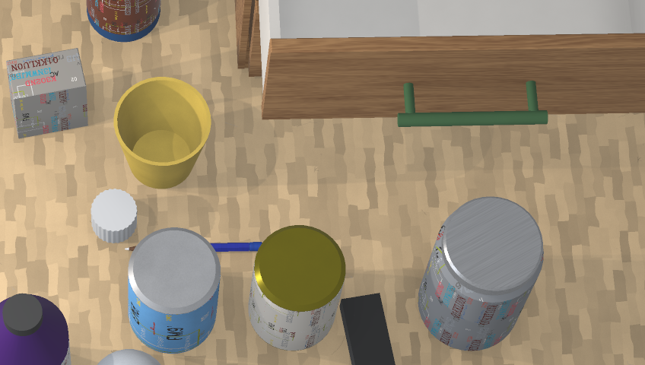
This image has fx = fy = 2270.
From the lens, the can at (173, 290) is about 6 ft away.
